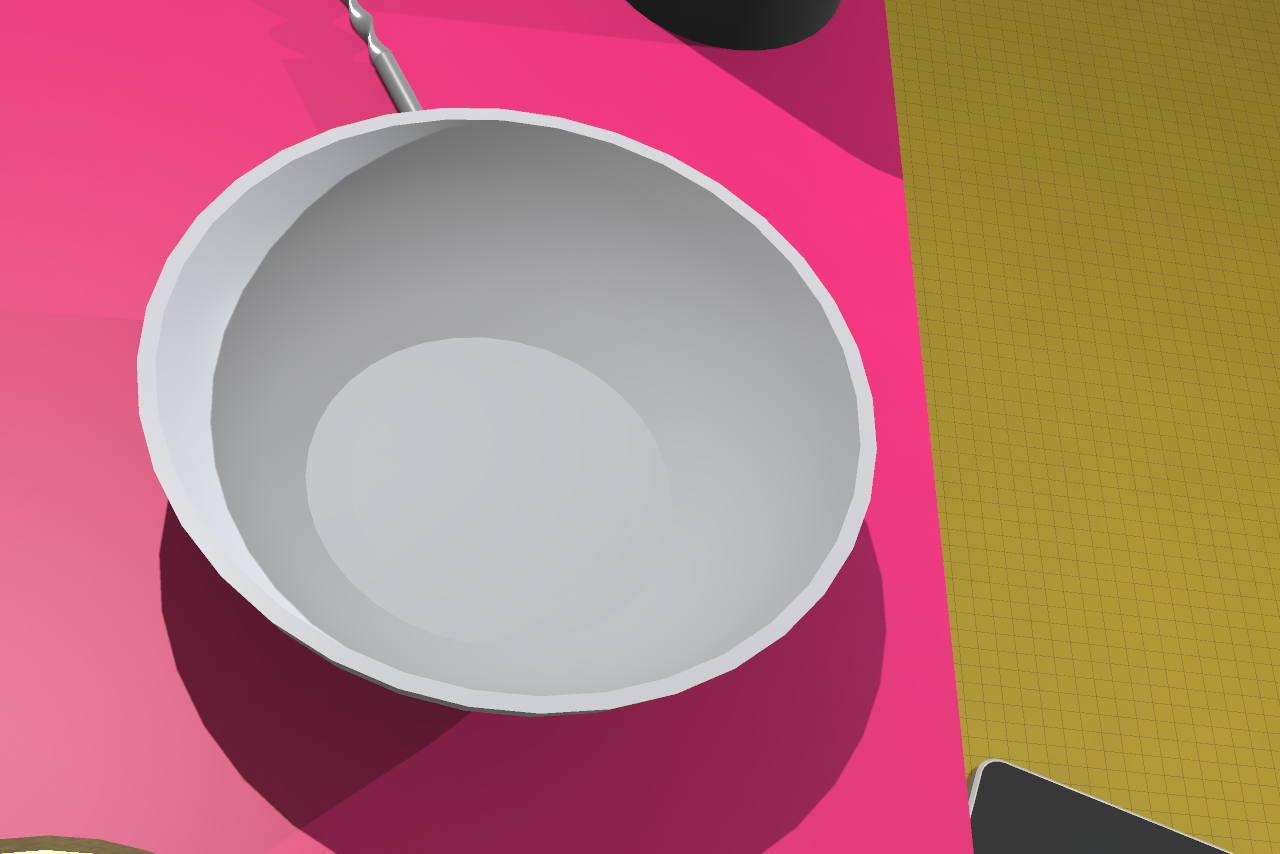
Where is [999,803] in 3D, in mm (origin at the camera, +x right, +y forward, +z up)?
(144, 808, -151)

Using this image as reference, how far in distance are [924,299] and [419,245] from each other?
0.609m

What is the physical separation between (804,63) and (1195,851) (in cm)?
47.1

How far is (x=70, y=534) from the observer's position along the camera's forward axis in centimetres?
35.4

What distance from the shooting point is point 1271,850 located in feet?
2.725

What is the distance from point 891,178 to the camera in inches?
17.62

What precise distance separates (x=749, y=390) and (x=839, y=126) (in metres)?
0.098

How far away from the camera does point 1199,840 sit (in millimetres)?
817

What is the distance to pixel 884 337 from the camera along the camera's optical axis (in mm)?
420

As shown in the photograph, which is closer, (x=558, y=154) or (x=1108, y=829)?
(x=558, y=154)

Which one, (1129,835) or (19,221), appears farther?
(1129,835)

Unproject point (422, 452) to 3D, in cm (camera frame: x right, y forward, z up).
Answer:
(-4.0, 37.5, -0.5)

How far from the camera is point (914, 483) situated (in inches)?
15.72

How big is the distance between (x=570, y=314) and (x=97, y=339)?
90mm

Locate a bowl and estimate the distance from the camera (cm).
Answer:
[506,411], 38.4 cm

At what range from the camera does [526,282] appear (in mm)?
394

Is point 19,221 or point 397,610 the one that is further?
point 19,221

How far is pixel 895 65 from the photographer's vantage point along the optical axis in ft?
3.484
